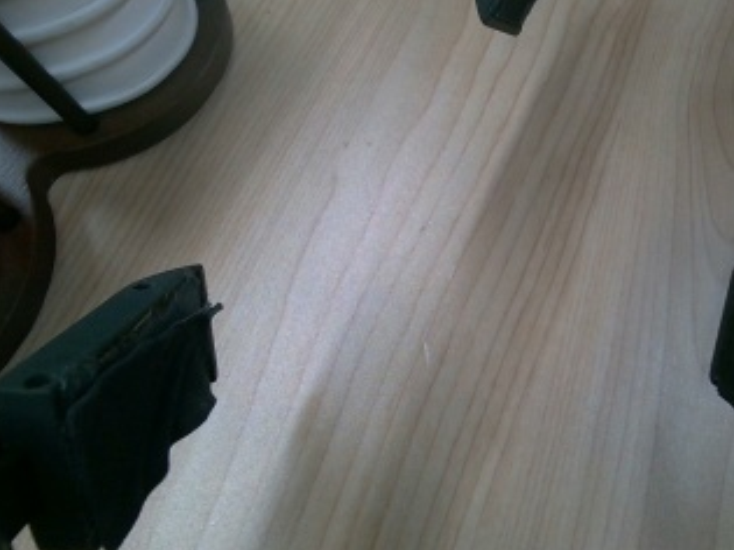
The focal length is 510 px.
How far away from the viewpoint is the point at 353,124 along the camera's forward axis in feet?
0.58

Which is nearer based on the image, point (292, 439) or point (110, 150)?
point (292, 439)

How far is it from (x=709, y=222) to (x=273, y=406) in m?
0.15

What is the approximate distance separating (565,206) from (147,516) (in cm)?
15.2

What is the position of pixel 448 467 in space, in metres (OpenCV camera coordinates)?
(0.022, 0.052, 0.136)

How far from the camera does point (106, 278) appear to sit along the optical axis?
161 mm

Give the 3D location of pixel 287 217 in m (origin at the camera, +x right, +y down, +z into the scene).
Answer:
(-0.025, -0.018, 0.166)

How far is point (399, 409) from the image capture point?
0.14 m

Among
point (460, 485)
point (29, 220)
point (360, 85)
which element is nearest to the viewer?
point (460, 485)

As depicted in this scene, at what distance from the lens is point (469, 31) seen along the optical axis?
0.19 m

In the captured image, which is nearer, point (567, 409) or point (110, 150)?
point (567, 409)

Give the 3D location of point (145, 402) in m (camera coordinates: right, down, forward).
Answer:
(-0.031, 0.018, 0.073)

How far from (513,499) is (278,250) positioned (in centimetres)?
10.0

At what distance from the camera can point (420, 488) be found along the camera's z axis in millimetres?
134

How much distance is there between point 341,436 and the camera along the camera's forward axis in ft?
0.46

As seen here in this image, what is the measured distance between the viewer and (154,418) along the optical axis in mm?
76

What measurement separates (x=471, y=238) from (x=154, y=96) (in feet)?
0.37

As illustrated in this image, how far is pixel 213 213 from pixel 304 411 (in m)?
0.07

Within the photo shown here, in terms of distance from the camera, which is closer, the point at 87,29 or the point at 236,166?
the point at 87,29

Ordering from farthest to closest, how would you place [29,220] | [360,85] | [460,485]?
[360,85] > [29,220] > [460,485]

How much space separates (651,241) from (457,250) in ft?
0.21

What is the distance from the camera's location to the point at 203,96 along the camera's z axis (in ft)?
0.59

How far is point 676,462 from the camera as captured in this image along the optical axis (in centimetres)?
13.3
